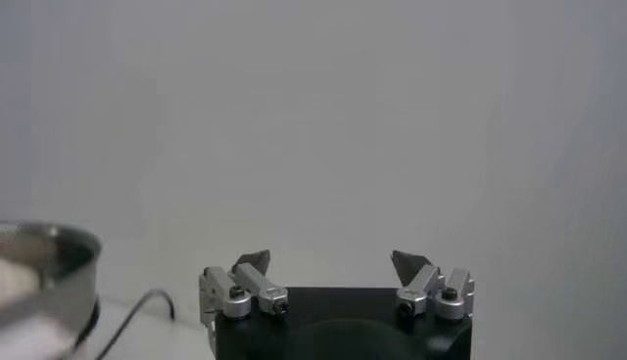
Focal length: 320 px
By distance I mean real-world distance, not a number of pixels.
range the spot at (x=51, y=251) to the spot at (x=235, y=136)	11.7 in
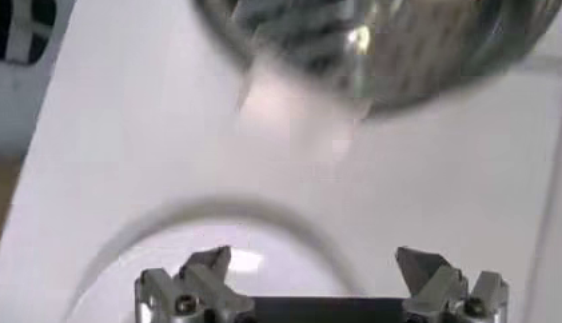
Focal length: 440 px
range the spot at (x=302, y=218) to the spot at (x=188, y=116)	6.5 in
